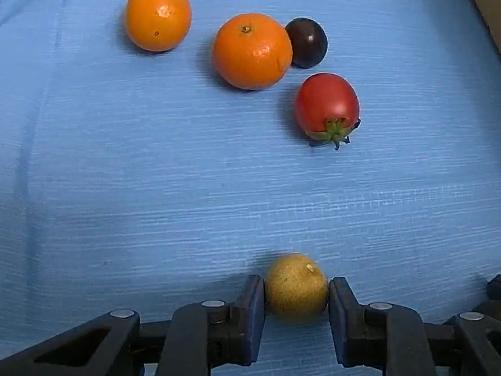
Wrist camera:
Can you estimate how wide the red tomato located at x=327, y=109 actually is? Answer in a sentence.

The red tomato located at x=327, y=109 is approximately 1.3 inches in width.

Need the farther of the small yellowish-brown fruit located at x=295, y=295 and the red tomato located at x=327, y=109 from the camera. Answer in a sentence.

Of the two, the small yellowish-brown fruit located at x=295, y=295 and the red tomato located at x=327, y=109, the farther is the red tomato.

